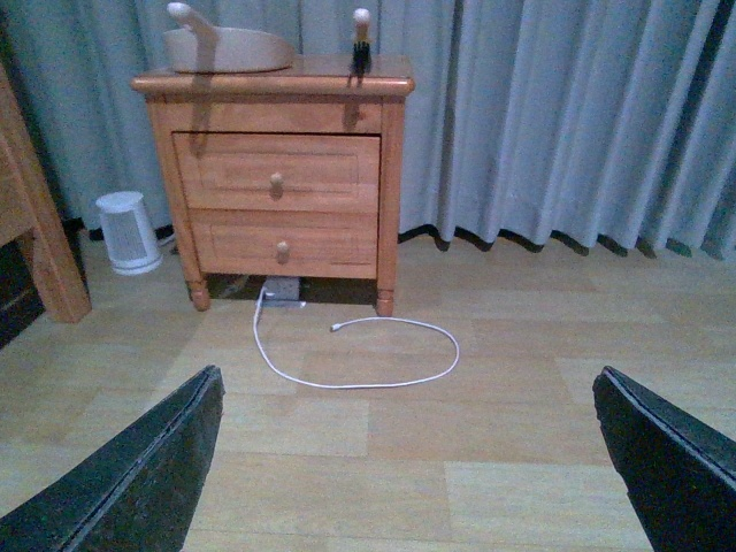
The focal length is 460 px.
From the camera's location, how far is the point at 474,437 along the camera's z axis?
2.512 feet

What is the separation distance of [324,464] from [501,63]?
2.814 ft

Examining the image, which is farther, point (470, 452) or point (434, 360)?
point (434, 360)

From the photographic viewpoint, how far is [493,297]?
3.638 feet

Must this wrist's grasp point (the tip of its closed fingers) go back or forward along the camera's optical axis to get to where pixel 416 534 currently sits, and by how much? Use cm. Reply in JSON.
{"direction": "forward", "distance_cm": 52.5}

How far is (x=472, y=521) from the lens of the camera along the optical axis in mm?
637

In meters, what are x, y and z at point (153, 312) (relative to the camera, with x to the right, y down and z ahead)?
(-0.496, 0.074, 1.053)

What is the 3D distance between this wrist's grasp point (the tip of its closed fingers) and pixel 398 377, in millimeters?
795

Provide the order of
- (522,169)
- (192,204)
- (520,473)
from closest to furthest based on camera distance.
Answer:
(520,473) → (192,204) → (522,169)

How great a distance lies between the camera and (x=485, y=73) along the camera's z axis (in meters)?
0.976

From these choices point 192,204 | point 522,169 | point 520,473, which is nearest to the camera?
point 520,473

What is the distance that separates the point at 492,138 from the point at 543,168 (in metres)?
0.144

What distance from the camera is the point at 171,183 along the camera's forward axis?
86.0 cm

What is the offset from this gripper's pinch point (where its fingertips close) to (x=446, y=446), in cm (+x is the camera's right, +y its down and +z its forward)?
(12.1, 25.0, 64.8)

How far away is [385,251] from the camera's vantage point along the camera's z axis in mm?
920

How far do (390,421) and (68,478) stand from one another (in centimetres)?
75.9

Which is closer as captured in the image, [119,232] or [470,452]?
[470,452]

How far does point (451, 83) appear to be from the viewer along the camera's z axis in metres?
0.987

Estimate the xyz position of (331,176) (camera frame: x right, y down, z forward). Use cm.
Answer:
(-6.7, -19.2, 84.4)

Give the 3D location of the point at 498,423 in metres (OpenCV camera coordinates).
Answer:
(0.226, 0.249, 0.791)

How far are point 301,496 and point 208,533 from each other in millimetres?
133

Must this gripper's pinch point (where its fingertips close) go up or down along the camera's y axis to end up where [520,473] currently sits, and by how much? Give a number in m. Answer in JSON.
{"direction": "down", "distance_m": 0.277}

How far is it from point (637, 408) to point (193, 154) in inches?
34.41

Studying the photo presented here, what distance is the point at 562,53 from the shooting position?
950mm

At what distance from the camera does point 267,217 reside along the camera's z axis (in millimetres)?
900

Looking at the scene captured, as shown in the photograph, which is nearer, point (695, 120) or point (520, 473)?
point (520, 473)

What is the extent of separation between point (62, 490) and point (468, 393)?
2.751 feet
